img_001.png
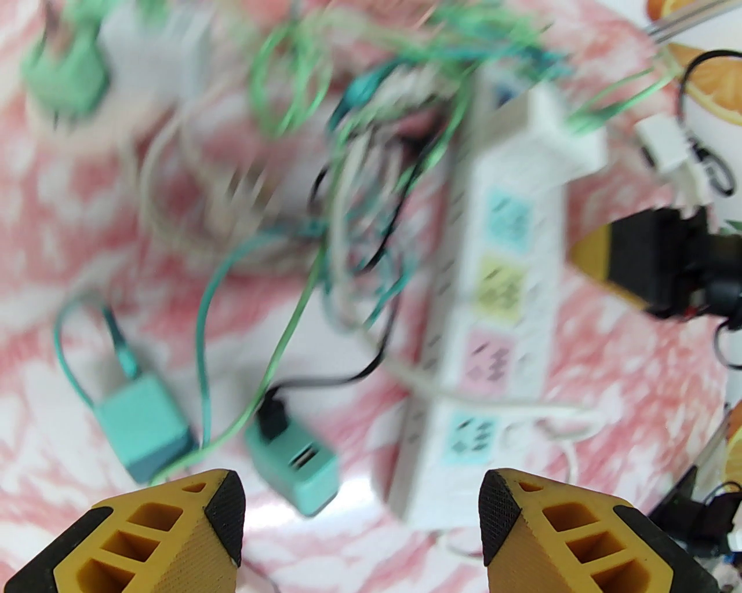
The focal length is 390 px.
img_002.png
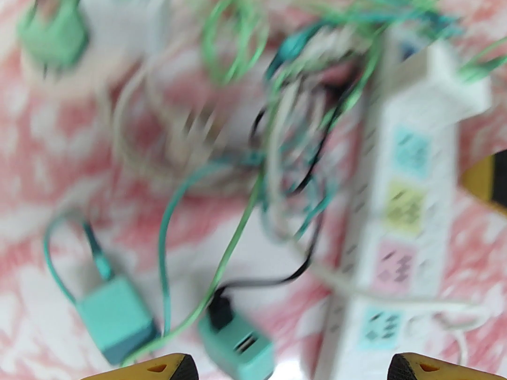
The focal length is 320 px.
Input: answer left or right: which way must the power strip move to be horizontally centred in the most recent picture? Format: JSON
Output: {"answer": "left"}
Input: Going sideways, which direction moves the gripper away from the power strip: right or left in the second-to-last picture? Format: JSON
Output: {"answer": "left"}
